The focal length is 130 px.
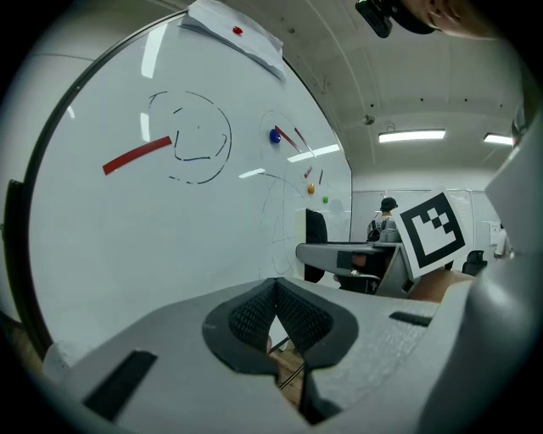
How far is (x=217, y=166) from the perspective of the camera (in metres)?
0.159

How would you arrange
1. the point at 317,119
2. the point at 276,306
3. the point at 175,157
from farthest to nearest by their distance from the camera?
the point at 317,119 → the point at 175,157 → the point at 276,306

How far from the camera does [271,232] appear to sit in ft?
0.788

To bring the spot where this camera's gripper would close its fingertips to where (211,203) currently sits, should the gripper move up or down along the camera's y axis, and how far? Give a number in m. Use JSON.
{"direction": "up", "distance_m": 0.070}

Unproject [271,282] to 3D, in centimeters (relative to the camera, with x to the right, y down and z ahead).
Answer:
(-0.1, 5.5, 9.8)

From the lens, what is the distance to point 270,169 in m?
0.233

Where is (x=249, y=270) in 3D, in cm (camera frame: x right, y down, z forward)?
(-3.9, 9.1, 20.2)

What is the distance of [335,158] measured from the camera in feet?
1.855

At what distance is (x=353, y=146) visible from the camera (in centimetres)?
230.2

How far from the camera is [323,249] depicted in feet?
0.452

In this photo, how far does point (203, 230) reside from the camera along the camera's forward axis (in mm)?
148

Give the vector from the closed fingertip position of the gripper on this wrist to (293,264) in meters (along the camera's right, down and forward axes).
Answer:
(0.044, 0.064, 0.190)

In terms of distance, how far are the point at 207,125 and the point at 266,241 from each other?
0.678 ft

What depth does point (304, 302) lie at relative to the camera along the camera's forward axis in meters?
0.070

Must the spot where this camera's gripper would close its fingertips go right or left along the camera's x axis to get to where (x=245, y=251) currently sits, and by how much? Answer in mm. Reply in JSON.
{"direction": "left", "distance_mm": 51}

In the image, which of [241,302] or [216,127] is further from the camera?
[216,127]

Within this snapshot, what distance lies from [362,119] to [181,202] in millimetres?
2464

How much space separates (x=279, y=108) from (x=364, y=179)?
3450 mm

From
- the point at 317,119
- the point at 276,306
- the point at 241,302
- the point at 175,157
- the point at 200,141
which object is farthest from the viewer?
the point at 317,119

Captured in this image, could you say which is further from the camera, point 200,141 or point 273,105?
point 273,105

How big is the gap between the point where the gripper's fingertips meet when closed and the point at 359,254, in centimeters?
8.1

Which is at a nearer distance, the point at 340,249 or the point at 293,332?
the point at 293,332

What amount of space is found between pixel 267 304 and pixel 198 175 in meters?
0.157

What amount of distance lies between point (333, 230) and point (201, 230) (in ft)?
1.690

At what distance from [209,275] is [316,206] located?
33.7cm

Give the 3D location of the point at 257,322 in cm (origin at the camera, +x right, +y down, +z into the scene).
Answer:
(-1.0, 7.3, 7.3)

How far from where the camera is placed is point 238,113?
0.175 metres
